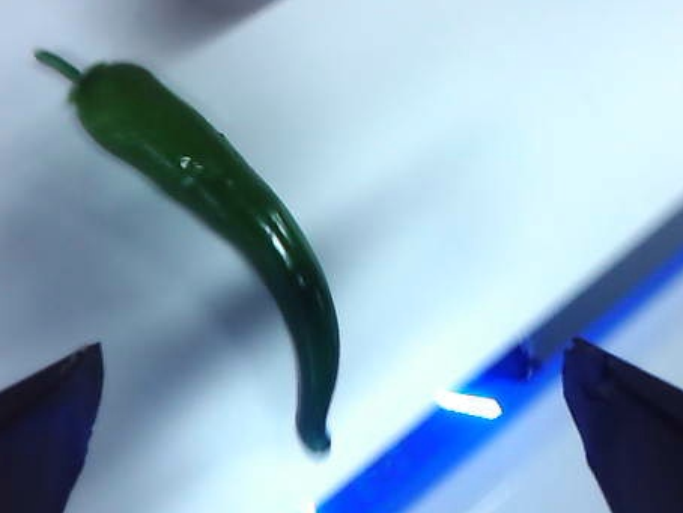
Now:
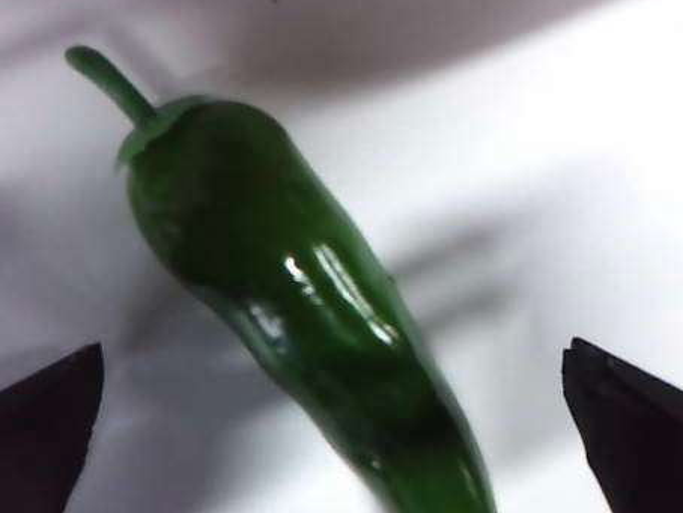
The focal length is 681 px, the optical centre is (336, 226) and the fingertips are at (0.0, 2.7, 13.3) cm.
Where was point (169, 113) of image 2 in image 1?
[86, 71]
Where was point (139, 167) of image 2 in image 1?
[79, 101]
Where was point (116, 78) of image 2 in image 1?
[61, 62]
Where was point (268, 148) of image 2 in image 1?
[142, 81]
